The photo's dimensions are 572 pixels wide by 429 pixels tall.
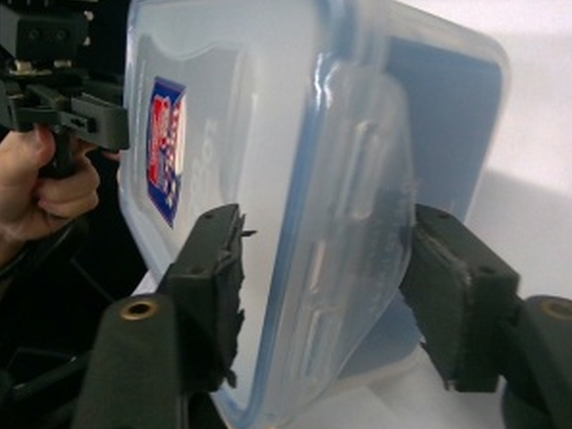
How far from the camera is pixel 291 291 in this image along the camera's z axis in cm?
8.8

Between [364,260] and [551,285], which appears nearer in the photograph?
[364,260]

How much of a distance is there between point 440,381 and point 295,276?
8.7cm

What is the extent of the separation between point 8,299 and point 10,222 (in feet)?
0.352

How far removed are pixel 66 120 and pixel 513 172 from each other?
23.4 centimetres

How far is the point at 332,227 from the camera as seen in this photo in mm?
87

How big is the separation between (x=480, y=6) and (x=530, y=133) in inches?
3.39

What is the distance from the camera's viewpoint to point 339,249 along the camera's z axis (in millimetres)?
89

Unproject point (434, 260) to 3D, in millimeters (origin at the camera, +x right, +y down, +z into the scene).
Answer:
(30, 9, 84)

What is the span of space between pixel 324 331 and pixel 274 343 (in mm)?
12

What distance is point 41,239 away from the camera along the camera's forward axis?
0.361 m

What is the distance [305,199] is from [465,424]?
0.330 feet

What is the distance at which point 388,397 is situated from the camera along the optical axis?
152mm

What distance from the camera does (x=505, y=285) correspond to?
71 millimetres

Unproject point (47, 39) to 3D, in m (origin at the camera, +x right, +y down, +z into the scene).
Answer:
(-0.160, -0.117, 0.277)

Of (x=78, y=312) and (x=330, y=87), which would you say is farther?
(x=78, y=312)

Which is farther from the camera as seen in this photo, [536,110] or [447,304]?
[536,110]

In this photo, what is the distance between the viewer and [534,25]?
0.180m

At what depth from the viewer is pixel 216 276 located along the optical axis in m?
0.073

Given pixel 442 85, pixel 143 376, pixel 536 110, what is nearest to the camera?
pixel 143 376

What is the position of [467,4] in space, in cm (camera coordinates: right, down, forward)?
(9.3, -10.8, 21.2)

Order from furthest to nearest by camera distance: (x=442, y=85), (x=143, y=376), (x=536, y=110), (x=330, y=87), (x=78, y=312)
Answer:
(x=78, y=312) > (x=536, y=110) > (x=442, y=85) > (x=330, y=87) > (x=143, y=376)

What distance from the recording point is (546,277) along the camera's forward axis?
134mm
